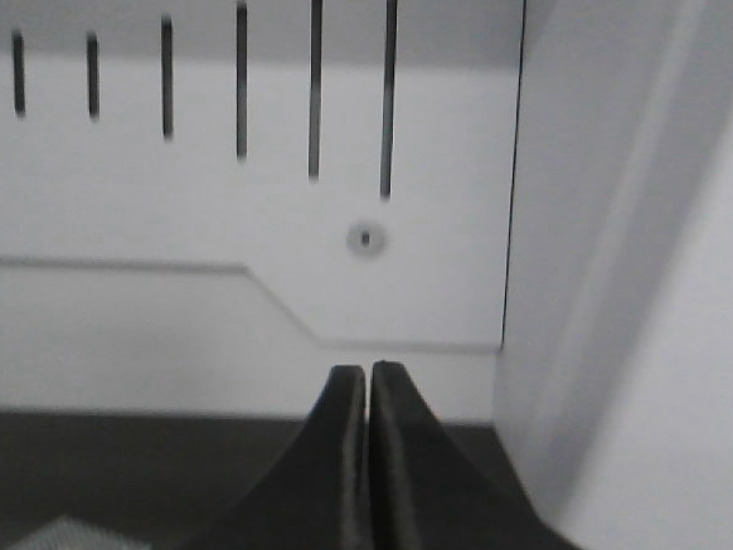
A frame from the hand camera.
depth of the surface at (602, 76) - 53.8 centimetres
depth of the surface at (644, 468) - 45.7 centimetres
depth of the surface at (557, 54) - 66.4 centimetres
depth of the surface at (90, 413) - 93.5 centimetres
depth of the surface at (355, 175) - 83.4 centimetres
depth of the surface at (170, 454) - 81.1 centimetres
